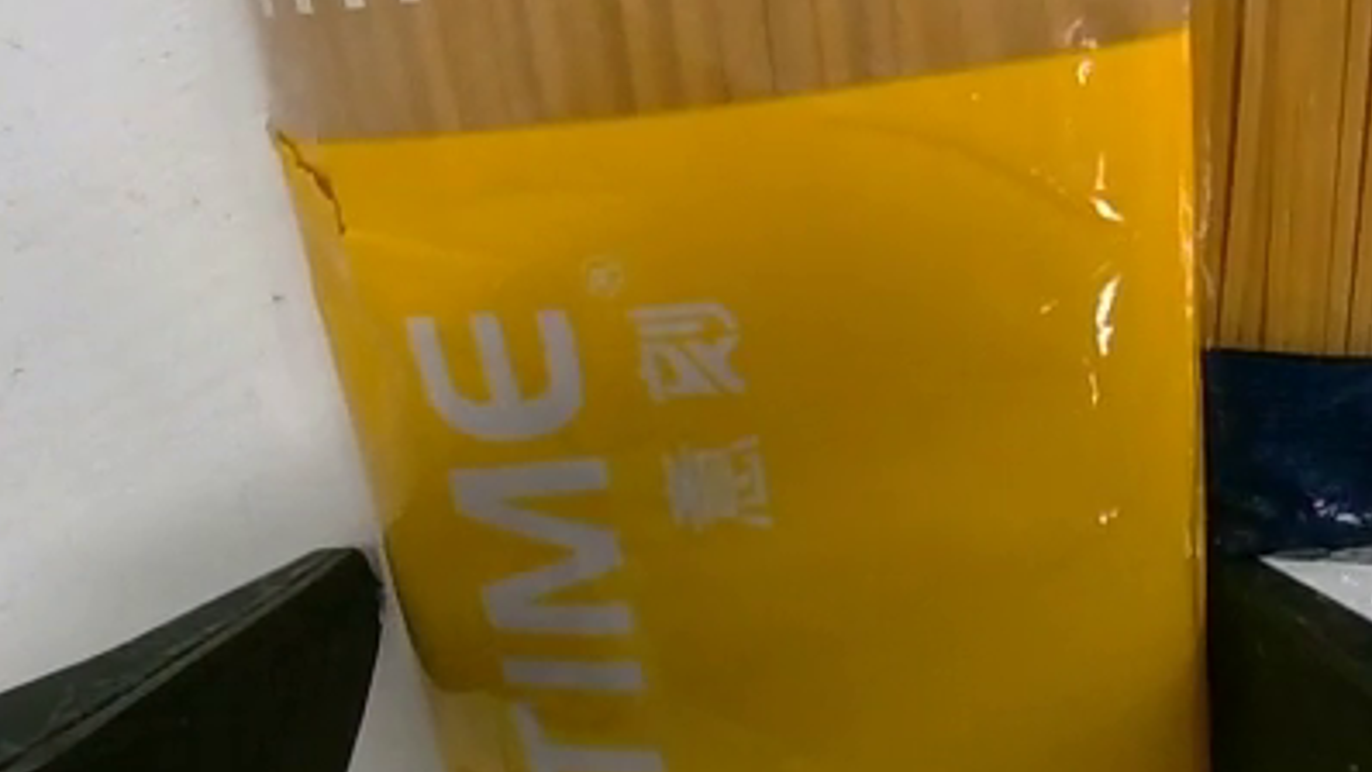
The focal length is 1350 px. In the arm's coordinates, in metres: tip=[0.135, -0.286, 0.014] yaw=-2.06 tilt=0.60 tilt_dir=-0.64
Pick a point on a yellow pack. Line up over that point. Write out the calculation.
Yellow pack: at (780, 415)
Going straight down, the gripper lands at: (763, 572)
Error right in the picture ≈ 0.000 m
Error up in the picture ≈ 0.027 m
Picture right, in the arm's axes = (cos(yaw), sin(yaw)) = (cos(-2.06), sin(-2.06)) = (-0.470, -0.883)
Picture up, in the arm's axes = (-sin(yaw), cos(yaw)) = (0.883, -0.470)
Move = error right * picture right + error up * picture up = 0.000 * (-0.470, -0.883) + 0.027 * (0.883, -0.470) = (0.024, -0.013) m
Goal = tip + move = (0.135, -0.286) + (0.024, -0.013) = (0.159, -0.299) m
Length of the move = sqrt(0.024^2 + (-0.013)^2) = 0.027 m
Lined up before the move (within 0.02 m)? 0.027 >= 0.02, so no
